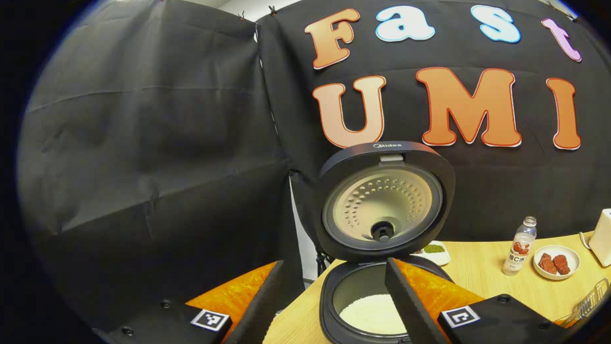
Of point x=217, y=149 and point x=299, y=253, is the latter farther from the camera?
Yep

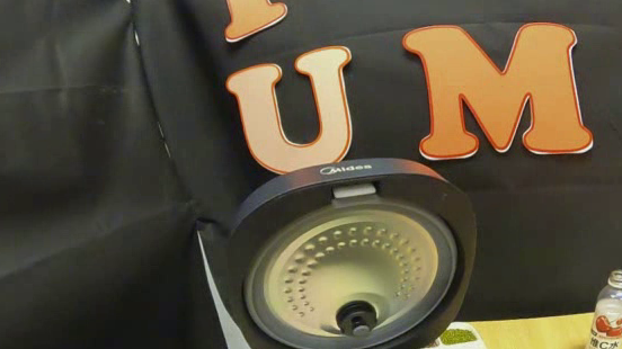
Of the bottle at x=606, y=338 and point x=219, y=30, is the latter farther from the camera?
Yep

